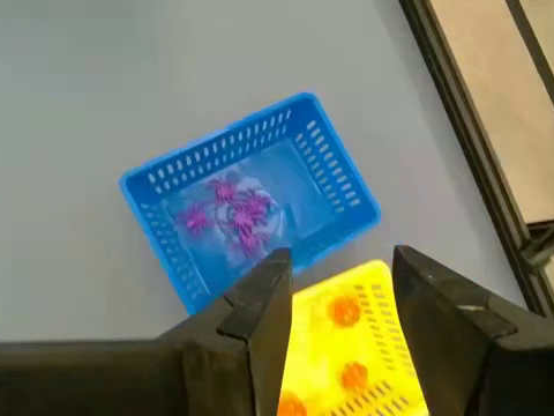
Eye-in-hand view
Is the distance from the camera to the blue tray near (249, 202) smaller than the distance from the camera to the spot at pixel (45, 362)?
no
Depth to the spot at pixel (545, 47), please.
148.0 cm
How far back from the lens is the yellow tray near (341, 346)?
30.5 cm
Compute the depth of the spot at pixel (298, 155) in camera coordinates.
32.8 cm
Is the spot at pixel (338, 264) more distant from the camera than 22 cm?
yes
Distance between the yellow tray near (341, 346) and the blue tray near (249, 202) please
14.0 cm
